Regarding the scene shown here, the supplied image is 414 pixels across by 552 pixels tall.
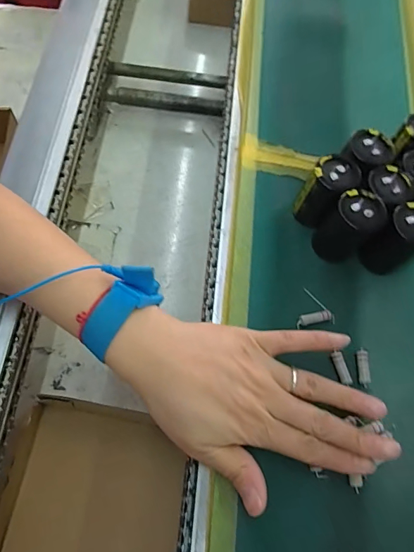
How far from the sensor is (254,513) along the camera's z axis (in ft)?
0.753

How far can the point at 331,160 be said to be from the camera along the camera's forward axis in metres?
0.323

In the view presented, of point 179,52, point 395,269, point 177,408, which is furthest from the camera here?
point 179,52

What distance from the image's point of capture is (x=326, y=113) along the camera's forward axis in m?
0.456

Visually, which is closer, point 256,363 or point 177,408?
point 177,408

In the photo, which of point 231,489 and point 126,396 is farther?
point 126,396

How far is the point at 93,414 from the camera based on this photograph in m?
0.362

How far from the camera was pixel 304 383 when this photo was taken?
0.262 metres

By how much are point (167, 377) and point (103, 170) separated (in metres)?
0.338

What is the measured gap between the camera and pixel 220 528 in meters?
0.243

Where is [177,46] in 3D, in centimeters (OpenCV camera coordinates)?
(-4.8, -35.6, 65.4)

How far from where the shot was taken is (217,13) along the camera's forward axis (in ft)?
2.024

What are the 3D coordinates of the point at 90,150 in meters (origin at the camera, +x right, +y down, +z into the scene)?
(-0.147, -0.155, 0.505)

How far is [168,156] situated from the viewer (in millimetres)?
516

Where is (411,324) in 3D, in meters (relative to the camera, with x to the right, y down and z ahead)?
(0.160, 0.040, 0.334)

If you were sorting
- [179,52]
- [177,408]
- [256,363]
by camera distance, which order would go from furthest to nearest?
[179,52] > [256,363] > [177,408]

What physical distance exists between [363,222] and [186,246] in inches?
8.02

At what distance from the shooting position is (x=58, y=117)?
373mm

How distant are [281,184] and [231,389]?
0.198 meters

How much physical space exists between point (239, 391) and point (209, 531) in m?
0.090

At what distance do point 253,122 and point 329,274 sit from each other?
15.8 cm

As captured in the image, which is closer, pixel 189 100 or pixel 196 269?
pixel 196 269

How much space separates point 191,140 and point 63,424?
374 millimetres
